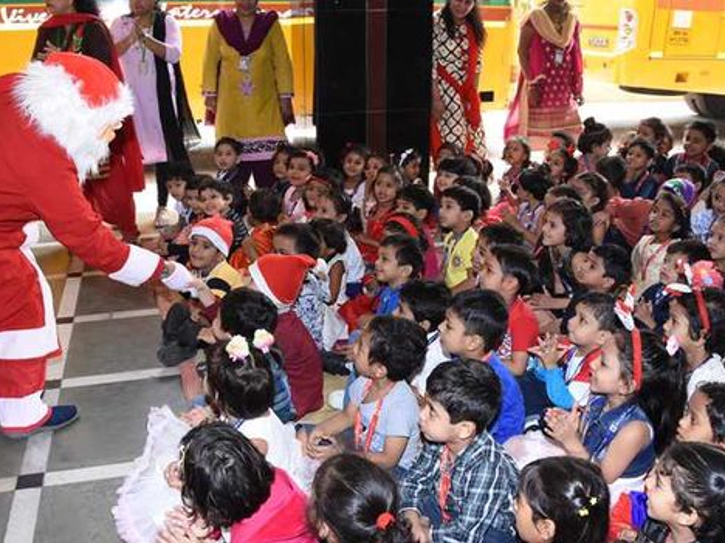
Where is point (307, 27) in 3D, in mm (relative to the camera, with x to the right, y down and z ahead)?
(-397, -1770, 6392)

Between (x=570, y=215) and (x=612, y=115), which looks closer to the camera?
(x=570, y=215)

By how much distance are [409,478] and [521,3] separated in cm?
968

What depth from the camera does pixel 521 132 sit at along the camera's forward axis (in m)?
7.03

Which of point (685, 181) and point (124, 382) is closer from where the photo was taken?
point (124, 382)

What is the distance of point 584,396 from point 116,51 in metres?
3.85

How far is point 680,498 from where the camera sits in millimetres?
2042

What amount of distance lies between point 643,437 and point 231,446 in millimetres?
1215

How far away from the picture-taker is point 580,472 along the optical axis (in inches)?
78.9

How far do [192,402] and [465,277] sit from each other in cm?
151

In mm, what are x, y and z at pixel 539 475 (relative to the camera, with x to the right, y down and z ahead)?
(410, 473, 2032)

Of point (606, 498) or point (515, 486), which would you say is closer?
point (606, 498)

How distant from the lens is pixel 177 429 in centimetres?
309

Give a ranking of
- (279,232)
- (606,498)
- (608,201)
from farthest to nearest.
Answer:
(608,201) → (279,232) → (606,498)

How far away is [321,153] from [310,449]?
3.68 meters

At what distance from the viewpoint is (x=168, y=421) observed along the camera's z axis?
10.3 ft

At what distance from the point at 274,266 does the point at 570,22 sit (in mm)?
4095

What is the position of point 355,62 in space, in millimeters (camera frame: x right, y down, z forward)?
(-50, -1502, 6346)

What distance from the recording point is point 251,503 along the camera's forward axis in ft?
7.27

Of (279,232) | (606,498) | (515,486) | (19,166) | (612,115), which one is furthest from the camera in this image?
(612,115)

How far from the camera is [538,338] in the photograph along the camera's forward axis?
3.54 metres

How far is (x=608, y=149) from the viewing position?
6.03 metres

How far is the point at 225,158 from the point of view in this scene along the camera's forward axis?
5670 mm
